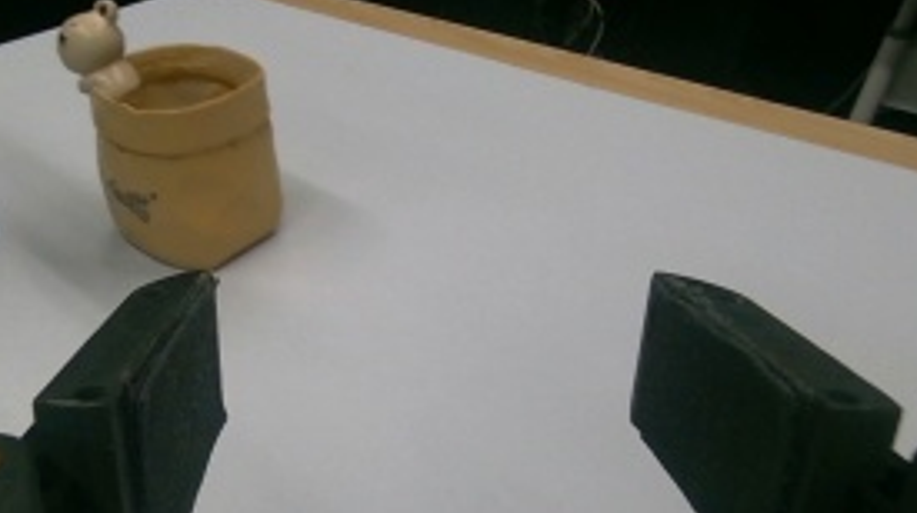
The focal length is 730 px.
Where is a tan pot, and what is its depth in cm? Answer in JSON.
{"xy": [188, 158], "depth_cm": 28.8}
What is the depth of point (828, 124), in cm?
45.4
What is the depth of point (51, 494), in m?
0.068
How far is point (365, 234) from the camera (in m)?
0.341
